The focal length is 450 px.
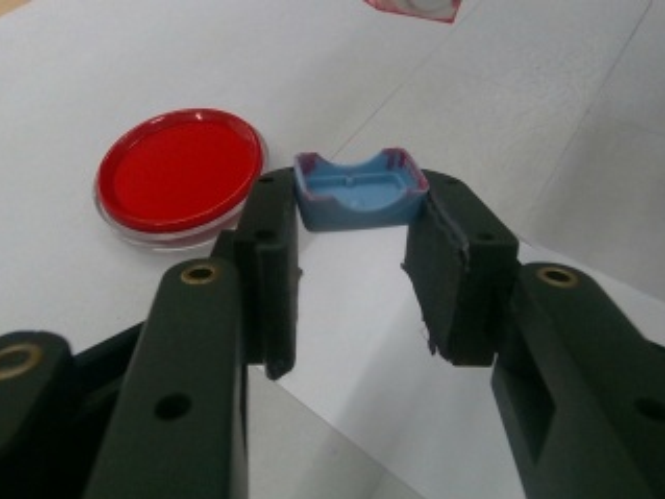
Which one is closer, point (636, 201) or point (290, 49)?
point (636, 201)

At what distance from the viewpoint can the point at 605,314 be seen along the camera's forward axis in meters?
0.068

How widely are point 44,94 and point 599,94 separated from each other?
31.2 cm

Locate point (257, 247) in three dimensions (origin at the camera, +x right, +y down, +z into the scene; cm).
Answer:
(-1.3, 0.0, 8.0)

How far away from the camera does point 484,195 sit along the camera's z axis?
201 millimetres

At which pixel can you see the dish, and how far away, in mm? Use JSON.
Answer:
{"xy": [180, 174], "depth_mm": 201}

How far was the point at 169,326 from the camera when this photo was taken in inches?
2.51

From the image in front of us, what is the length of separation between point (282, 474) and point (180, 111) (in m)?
0.170

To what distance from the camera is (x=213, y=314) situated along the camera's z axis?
0.219 feet

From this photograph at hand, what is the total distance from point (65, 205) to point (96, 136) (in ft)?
0.161

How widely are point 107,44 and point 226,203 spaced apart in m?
0.188

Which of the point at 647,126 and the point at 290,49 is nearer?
the point at 647,126

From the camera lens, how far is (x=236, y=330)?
0.210ft

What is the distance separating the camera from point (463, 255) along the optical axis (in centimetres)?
8.2

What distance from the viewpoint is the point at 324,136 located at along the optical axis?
228 millimetres

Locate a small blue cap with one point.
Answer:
(361,191)

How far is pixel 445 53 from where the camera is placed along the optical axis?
10.46 inches

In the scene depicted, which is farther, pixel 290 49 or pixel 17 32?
pixel 17 32

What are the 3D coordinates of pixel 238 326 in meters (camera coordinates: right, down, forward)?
(-0.014, 0.011, 0.066)
